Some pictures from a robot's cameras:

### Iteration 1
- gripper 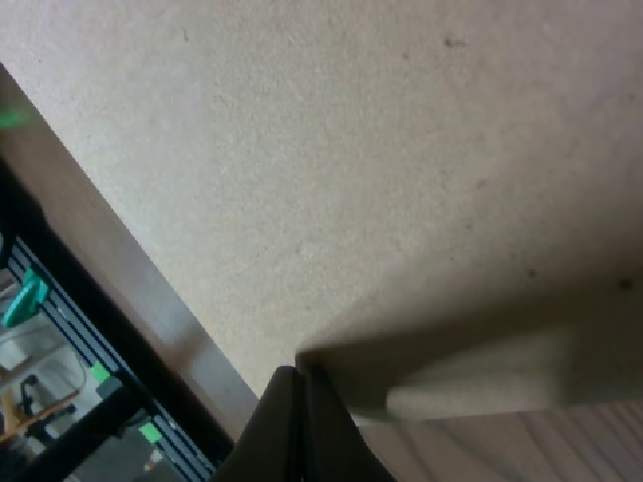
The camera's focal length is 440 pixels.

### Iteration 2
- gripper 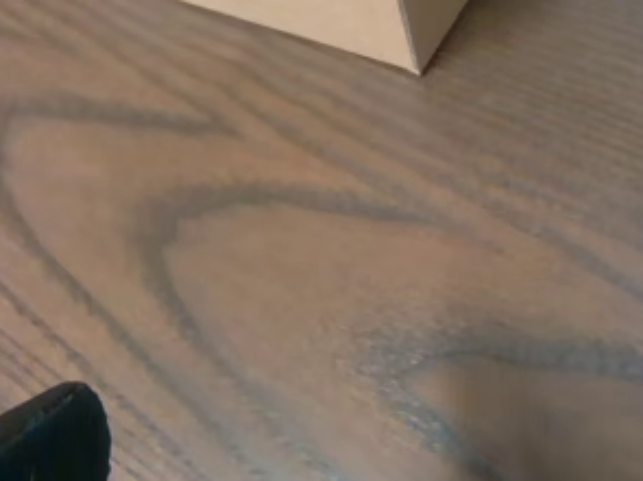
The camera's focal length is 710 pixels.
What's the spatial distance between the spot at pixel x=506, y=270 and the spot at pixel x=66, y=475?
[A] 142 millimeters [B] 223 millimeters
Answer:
A
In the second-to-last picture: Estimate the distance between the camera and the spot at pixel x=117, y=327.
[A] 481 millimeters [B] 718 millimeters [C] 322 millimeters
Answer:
C
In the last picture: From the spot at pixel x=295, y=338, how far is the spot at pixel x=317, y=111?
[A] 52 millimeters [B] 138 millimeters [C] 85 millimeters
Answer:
C
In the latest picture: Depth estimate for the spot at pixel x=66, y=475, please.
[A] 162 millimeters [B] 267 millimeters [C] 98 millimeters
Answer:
C
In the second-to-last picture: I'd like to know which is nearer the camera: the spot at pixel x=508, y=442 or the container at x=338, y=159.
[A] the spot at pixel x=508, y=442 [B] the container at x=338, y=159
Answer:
B
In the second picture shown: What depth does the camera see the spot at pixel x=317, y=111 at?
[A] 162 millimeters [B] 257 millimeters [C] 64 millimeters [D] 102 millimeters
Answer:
B
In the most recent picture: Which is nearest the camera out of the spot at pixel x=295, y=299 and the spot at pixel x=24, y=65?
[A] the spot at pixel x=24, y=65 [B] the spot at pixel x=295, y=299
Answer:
B
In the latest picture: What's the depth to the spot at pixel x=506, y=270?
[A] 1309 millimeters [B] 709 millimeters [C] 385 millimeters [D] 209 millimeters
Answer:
D
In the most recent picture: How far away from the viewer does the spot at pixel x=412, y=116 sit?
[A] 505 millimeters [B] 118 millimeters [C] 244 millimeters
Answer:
C
